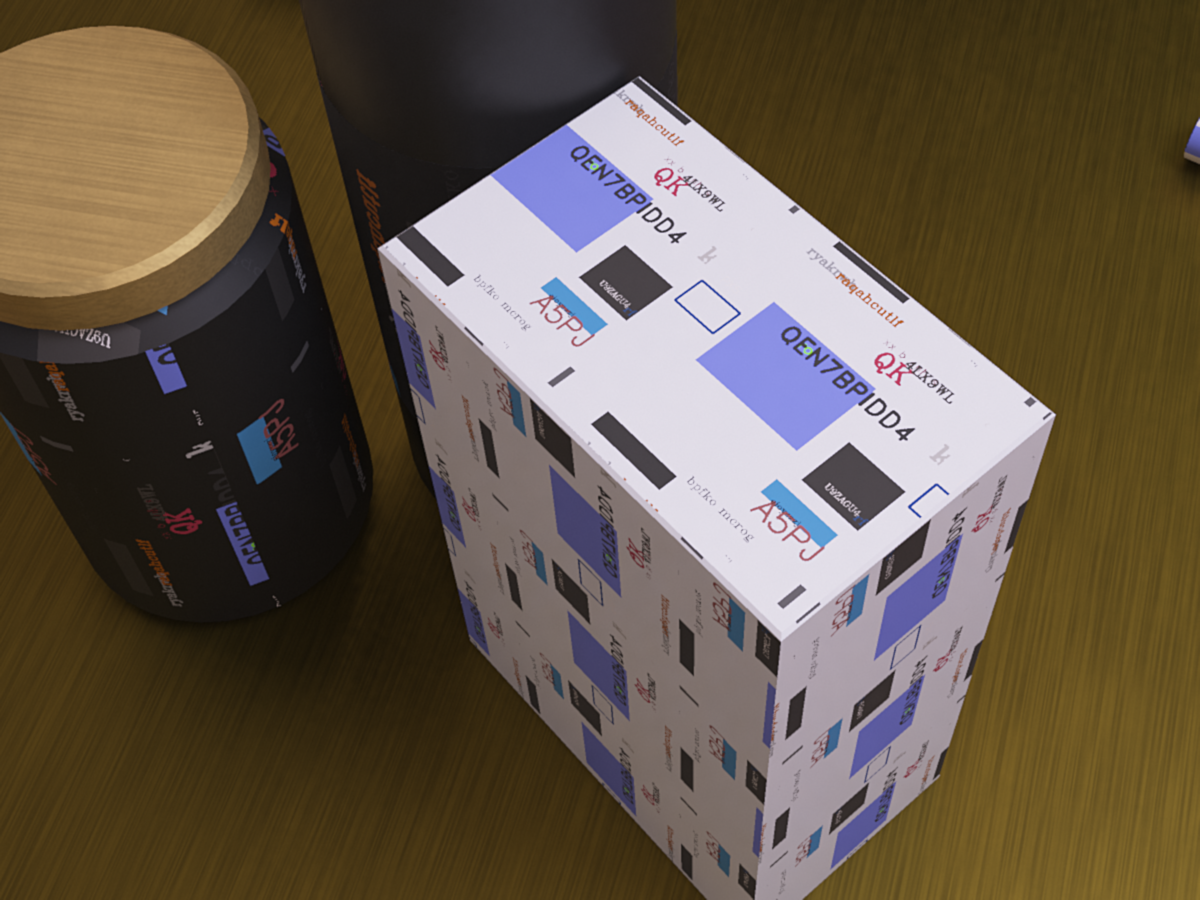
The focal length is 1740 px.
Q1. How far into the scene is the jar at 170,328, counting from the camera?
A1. 35.8 centimeters

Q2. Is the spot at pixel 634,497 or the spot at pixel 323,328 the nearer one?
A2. the spot at pixel 634,497

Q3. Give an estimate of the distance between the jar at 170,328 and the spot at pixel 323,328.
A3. 5.7 centimeters

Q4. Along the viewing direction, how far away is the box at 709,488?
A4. 28.8 centimeters

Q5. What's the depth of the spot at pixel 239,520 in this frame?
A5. 41.9 centimeters

